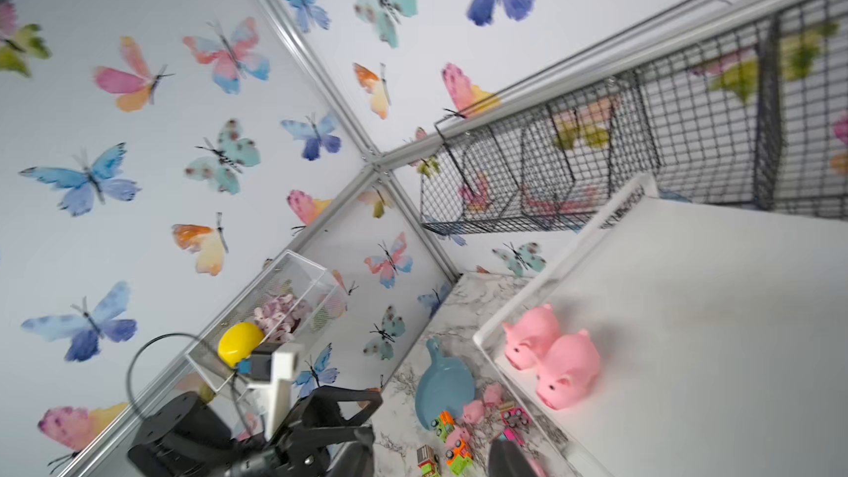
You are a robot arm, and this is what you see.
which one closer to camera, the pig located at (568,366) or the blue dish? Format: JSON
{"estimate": "pig"}
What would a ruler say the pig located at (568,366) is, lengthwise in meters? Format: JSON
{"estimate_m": 0.047}
